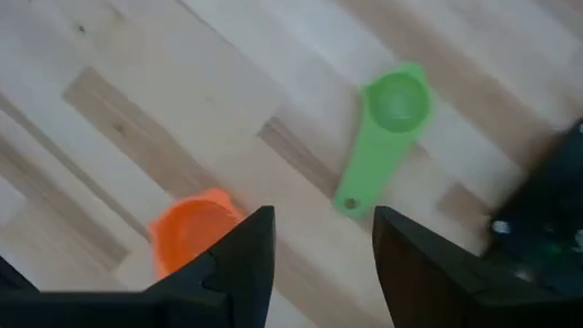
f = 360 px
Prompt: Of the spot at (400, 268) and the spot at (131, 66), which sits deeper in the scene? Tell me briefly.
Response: Looks like the spot at (131, 66).

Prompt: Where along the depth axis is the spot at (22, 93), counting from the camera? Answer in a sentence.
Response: That's 31.2 cm.

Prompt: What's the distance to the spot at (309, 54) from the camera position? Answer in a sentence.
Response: It's about 31.1 cm away.

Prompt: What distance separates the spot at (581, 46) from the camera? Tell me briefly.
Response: Somewhere near 31.1 cm.

